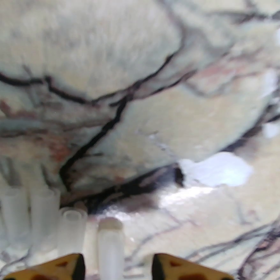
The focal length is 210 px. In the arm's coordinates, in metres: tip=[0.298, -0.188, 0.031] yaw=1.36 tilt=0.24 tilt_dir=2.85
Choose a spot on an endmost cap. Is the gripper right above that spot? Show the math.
Endmost cap: at (111, 252)
Going straight down, the gripper lands at: (106, 226)
Gap right in the image ≈ 0.002 m
Gap up in the image ≈ -0.020 m
Image right, in the arm's axes = (cos(yaw), sin(yaw)) = (cos(1.36), sin(1.36)) = (0.209, 0.978)
Image up, in the arm's axes = (-sin(yaw), cos(yaw)) = (-0.978, 0.209)
Move = gap right · image right + gap up · image up = 0.002 · (0.209, 0.978) + (-0.020) · (-0.978, 0.209) = (0.020, -0.002) m
Target = tip + move = (0.298, -0.188) + (0.020, -0.002) = (0.318, -0.190) m
Length of the move = √(0.020² + (-0.002)²) = 0.02010 m
Lined up (within 0.02 m)? 0.02010 ≥ 0.02, so no
